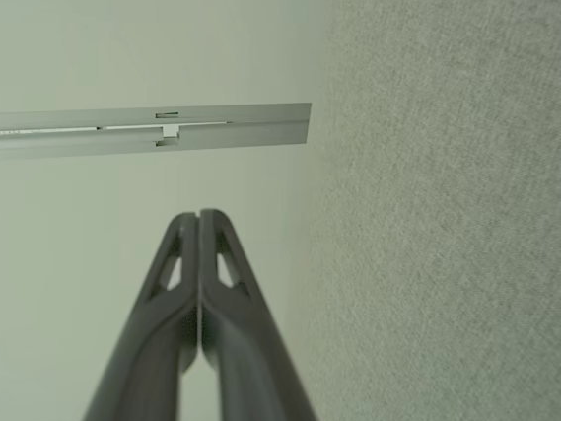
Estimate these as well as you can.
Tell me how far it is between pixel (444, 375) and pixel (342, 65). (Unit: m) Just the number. 0.196
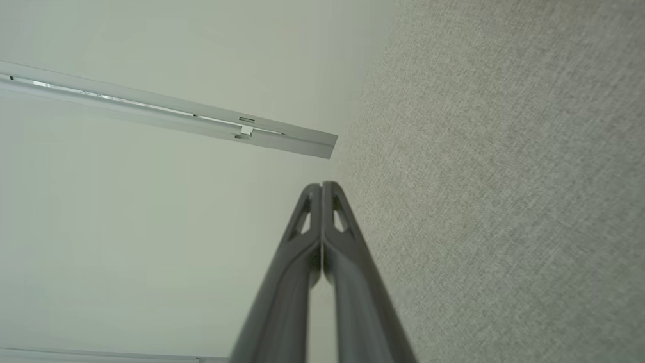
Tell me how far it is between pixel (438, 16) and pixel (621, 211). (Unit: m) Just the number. 0.190
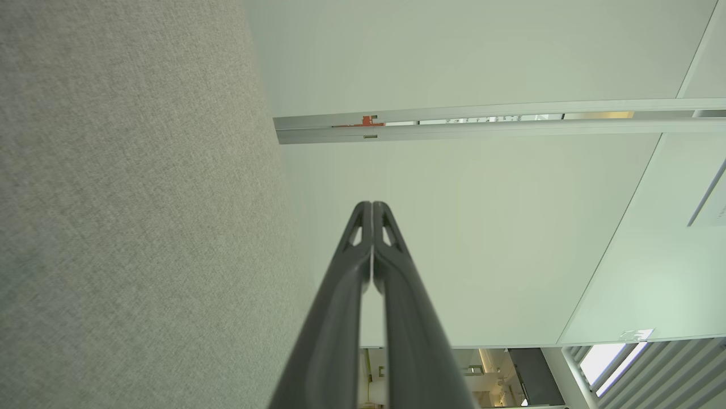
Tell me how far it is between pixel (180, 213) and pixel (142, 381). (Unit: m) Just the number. 0.107
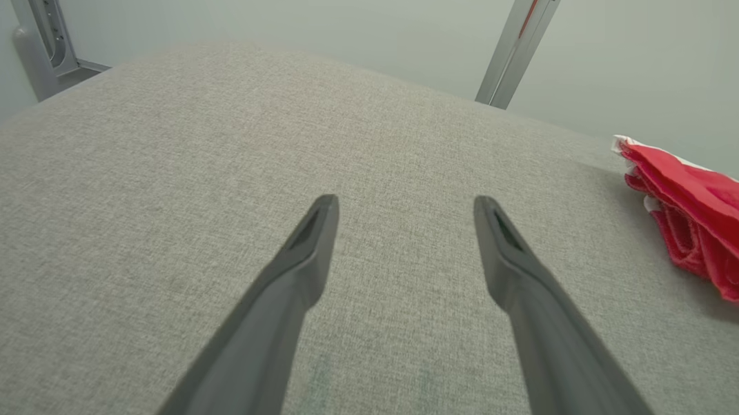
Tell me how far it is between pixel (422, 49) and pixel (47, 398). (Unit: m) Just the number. 0.700
